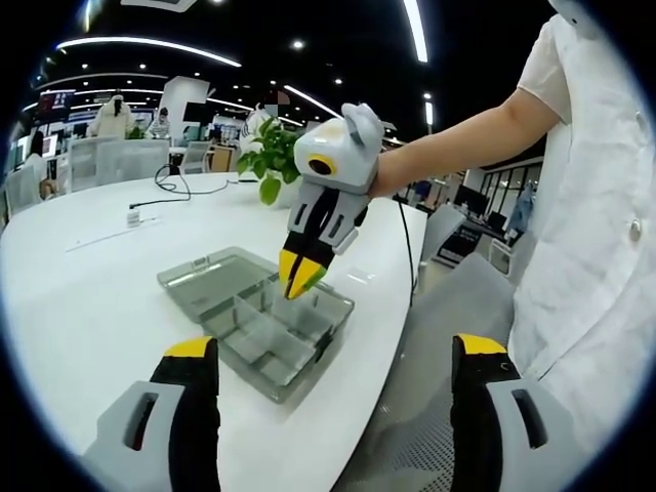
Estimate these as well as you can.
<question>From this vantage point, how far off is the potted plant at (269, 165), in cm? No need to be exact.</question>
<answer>66 cm or so.</answer>
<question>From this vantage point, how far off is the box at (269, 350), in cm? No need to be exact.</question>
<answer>Around 23 cm.</answer>
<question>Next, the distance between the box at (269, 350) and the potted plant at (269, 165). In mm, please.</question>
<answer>I get 596 mm.</answer>
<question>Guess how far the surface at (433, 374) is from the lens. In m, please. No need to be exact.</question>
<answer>Somewhere near 0.20 m.</answer>
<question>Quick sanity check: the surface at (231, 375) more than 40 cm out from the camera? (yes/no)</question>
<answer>No</answer>
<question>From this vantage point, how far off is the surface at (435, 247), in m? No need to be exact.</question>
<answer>It's roughly 1.09 m from the lens.</answer>
